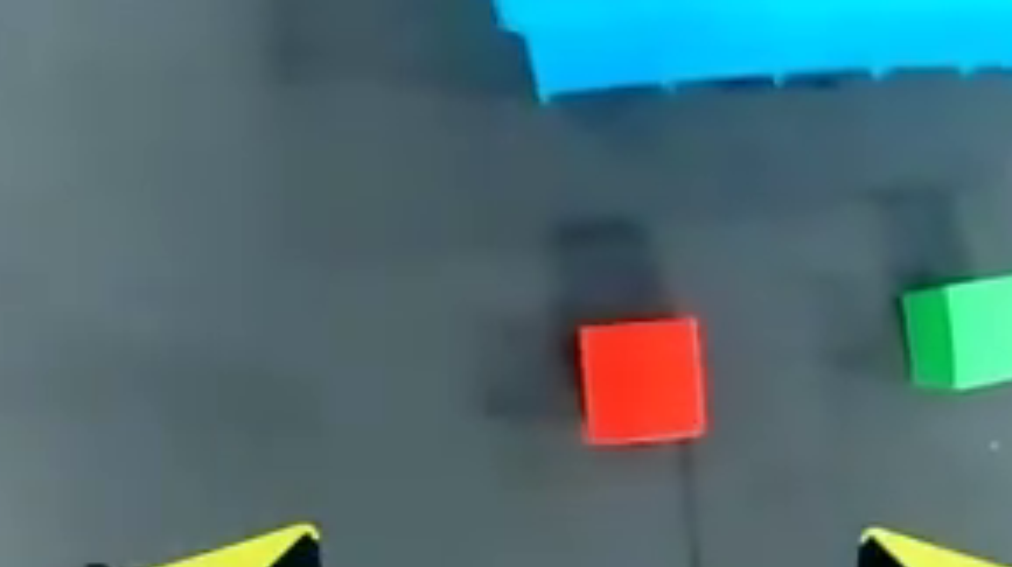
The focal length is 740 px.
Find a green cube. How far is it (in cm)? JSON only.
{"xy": [968, 334], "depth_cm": 18.2}
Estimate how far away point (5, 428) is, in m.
0.197
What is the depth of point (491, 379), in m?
0.206
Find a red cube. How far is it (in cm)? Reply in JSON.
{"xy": [642, 362], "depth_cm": 18.3}
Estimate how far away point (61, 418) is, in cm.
19.8
